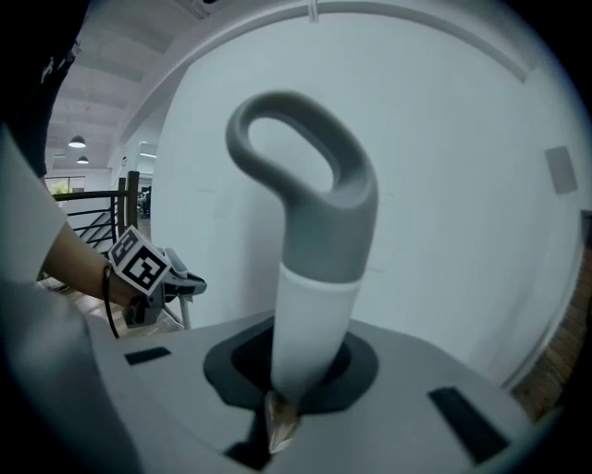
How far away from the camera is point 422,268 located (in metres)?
0.31

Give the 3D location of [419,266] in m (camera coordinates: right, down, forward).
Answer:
(0.339, 0.081, 0.309)

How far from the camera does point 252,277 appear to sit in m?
0.48

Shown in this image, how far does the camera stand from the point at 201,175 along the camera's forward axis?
49.9cm

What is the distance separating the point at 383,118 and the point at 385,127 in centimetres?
2.8

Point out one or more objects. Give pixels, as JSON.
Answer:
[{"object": "grey loop-topped broom handle", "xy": [309, 249]}]

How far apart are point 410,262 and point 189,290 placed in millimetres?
530

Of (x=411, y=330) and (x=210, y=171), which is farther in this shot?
(x=210, y=171)

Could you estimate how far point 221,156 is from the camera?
0.46m

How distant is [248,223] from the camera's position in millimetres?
455

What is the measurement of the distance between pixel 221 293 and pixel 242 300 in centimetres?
11.8

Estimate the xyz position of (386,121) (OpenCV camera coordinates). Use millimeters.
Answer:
(246, -317, 280)

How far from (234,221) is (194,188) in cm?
28.2

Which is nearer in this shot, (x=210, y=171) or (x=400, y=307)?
(x=400, y=307)

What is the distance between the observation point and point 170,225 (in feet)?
2.00

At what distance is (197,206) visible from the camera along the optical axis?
1.718ft

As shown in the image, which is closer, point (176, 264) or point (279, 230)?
point (176, 264)

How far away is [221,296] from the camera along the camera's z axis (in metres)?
0.55
